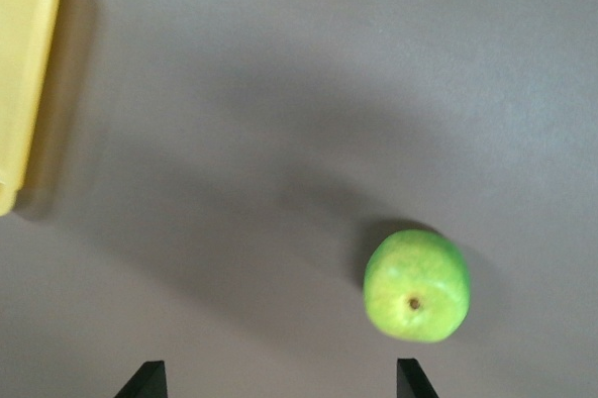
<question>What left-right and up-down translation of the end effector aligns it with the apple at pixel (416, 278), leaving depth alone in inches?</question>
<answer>About 3.3 inches right and 0.5 inches up.</answer>
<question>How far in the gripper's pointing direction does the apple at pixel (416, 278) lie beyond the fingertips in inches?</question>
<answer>It's 3.8 inches.</answer>
